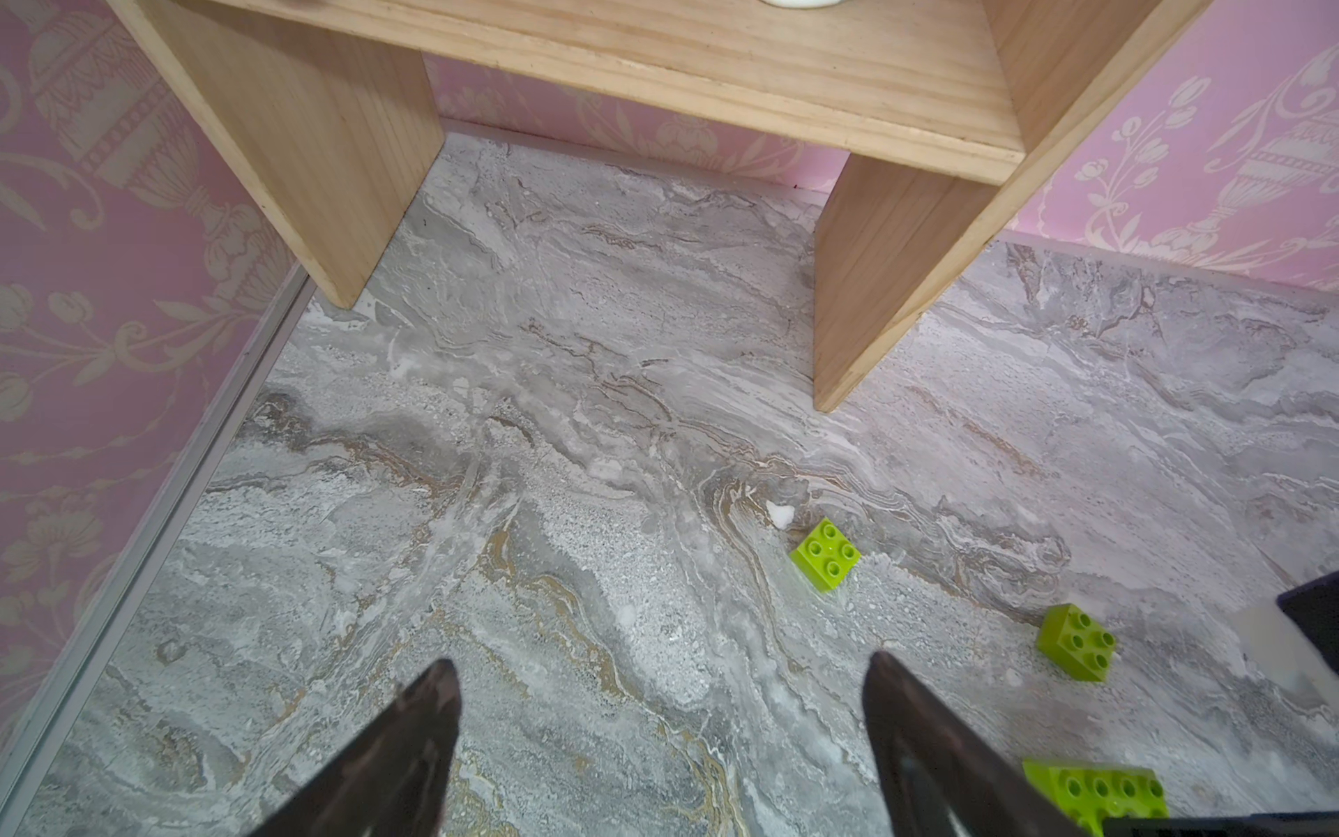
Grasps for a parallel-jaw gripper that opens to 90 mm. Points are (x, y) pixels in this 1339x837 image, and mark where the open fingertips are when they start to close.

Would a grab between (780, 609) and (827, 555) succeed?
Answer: No

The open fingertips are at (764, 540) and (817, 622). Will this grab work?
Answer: No

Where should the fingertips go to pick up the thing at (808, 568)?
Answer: [[766, 554], [871, 558]]

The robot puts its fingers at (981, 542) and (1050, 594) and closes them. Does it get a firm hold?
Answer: No

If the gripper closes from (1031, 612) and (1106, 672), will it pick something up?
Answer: Yes

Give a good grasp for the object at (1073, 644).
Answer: [[1034, 576], [1101, 720]]

